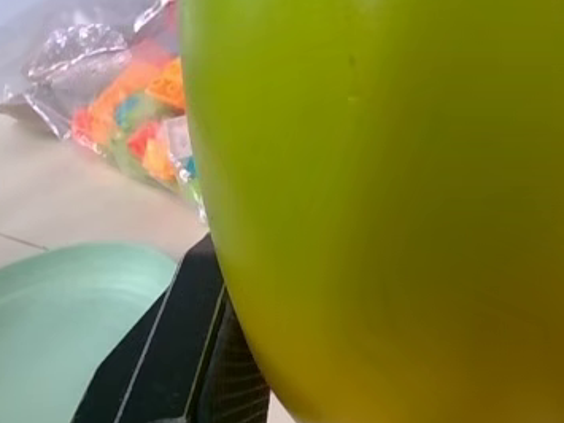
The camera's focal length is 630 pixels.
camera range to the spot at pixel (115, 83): 513 mm
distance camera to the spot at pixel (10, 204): 515 mm
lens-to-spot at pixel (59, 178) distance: 526 mm
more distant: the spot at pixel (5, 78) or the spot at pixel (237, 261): the spot at pixel (5, 78)
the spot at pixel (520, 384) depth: 56 mm
